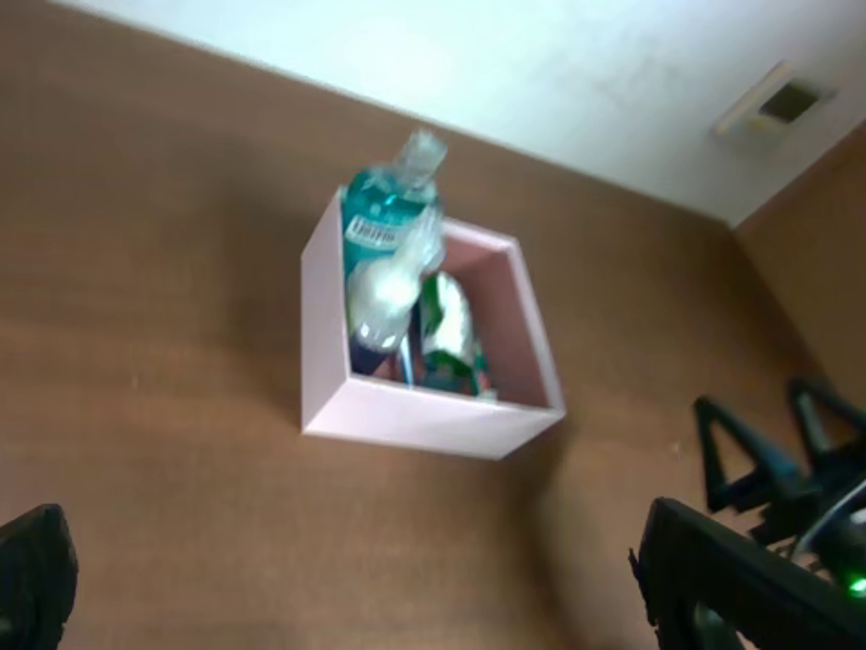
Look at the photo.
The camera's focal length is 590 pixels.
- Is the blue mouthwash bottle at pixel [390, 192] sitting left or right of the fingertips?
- Should be right.
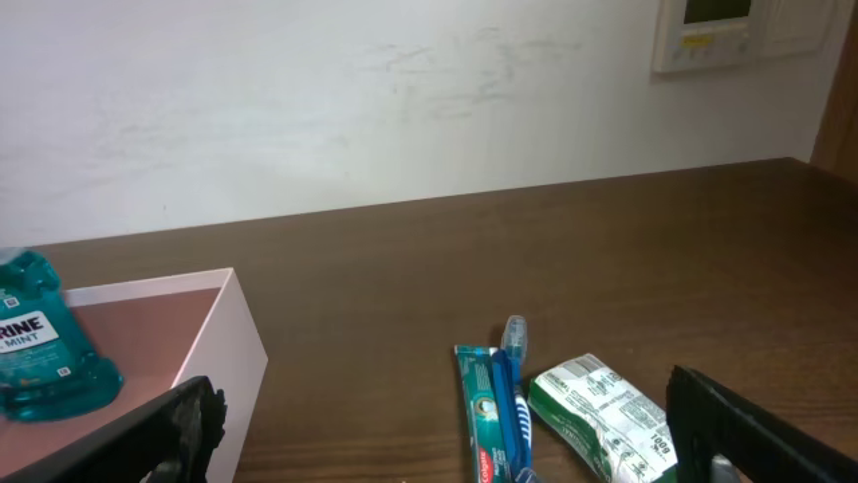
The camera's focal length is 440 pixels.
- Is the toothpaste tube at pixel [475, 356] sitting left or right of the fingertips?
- Should be right.
